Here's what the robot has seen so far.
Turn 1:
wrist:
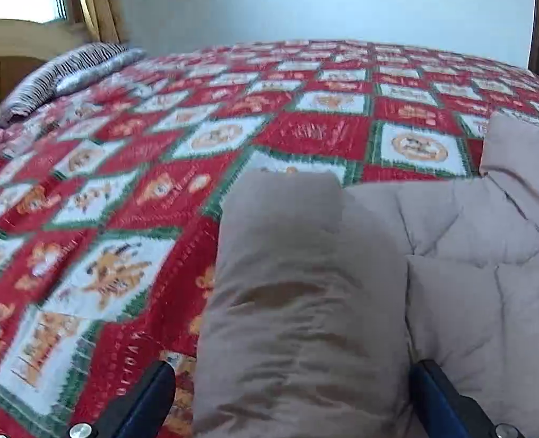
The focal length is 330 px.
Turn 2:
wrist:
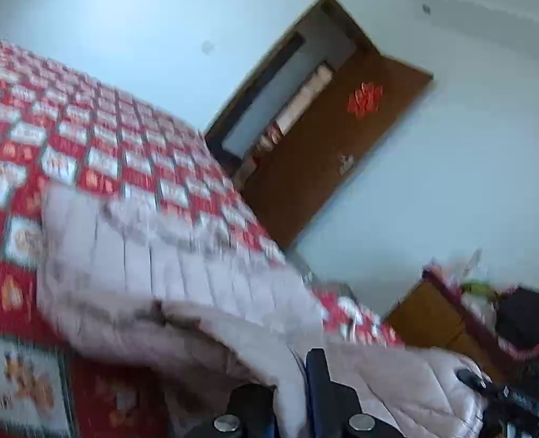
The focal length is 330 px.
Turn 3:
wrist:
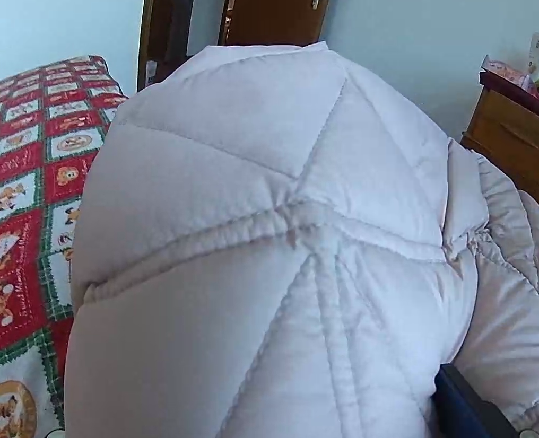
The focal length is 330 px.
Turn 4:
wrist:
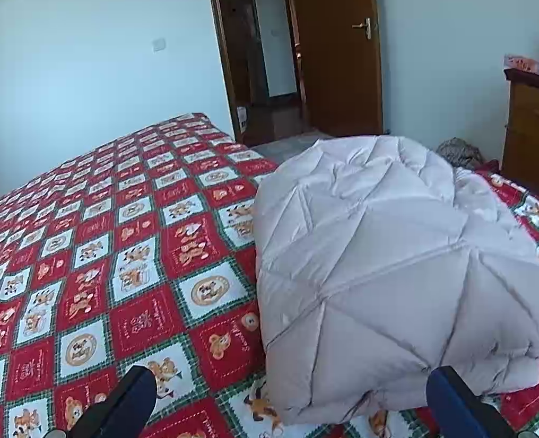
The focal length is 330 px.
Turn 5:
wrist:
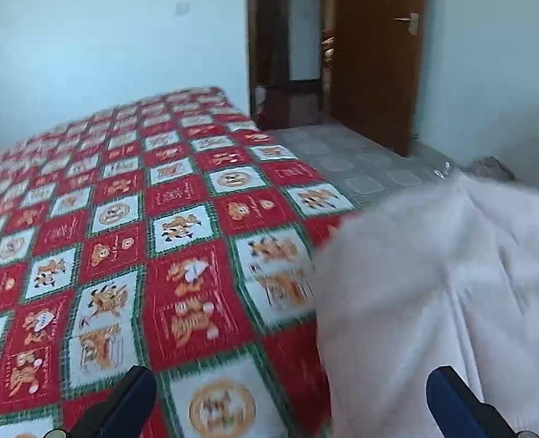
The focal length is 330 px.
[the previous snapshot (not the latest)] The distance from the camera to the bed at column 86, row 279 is 45.9 centimetres.
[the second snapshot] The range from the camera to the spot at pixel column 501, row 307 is 119.2 centimetres.
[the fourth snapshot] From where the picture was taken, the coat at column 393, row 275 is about 19.2 centimetres away.
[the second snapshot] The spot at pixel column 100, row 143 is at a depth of 68.5 centimetres.
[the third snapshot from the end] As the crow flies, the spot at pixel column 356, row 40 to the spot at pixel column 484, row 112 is 115.9 centimetres.
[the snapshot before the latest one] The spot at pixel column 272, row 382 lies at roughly 21.1 centimetres from the camera.
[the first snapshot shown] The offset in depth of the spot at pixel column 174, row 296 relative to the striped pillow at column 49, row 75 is -76.2 centimetres.
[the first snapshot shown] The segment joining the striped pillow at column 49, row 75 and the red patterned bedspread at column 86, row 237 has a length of 111.6 centimetres.
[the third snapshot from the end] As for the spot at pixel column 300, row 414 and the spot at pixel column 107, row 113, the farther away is the spot at pixel column 107, row 113.
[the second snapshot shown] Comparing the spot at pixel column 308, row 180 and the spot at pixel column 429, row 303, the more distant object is the spot at pixel column 308, row 180.
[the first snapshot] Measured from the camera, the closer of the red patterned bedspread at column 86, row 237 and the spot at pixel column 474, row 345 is the spot at pixel column 474, row 345.
